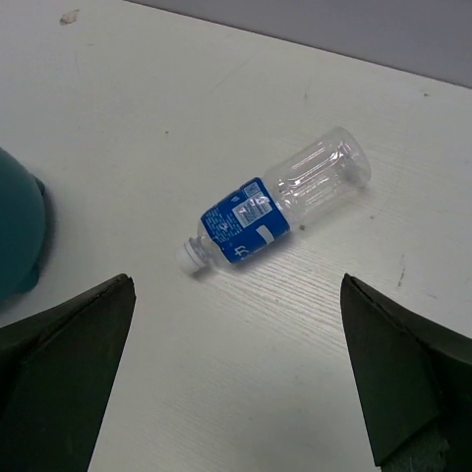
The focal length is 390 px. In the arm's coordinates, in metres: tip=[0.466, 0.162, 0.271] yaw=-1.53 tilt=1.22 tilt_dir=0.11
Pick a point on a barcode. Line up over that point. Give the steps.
Barcode: pixel (256, 206)
Going straight down, the gripper lands at: (289, 338)
Error right in the picture ≈ -0.024 m
Error up in the picture ≈ 0.115 m
Picture right, in the arm's axes = (cos(yaw), sin(yaw)) = (cos(-1.53), sin(-1.53)) = (0.041, -0.999)
Picture up, in the arm's axes = (-sin(yaw), cos(yaw)) = (0.999, 0.041)
Move = error right * picture right + error up * picture up = -0.024 * (0.041, -0.999) + 0.115 * (0.999, 0.041) = (0.114, 0.029) m
New position = tip + move = (0.466, 0.162) + (0.114, 0.029) = (0.580, 0.191) m
Distance to move = sqrt(0.114^2 + 0.029^2) = 0.118 m
Lined up already (within 0.02 m)? 0.118 >= 0.02, so no
